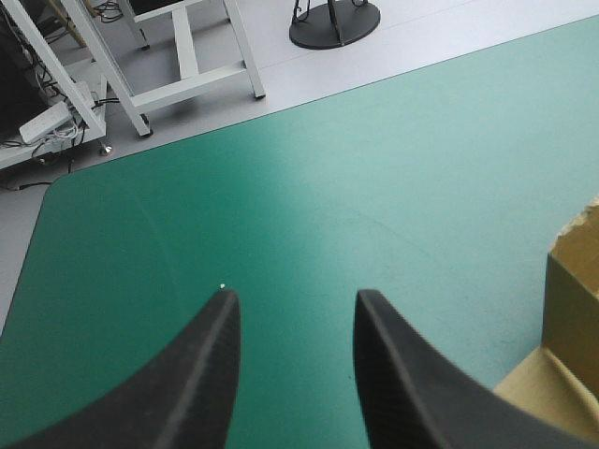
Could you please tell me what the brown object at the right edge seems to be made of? It looks like cardboard.
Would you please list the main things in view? A green tabletop, a brown cardboard object, two dark gripper fingers, a white metal frame, a round black base and some cables.
Taking the spot at (565, 309) as the reference, how far behind it is point (189, 125) in depth? 73.4 in
How far do you reckon the spot at (565, 309) is from point (246, 151)? 16.2 in
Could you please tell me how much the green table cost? Sorry, the photo can't show its price.
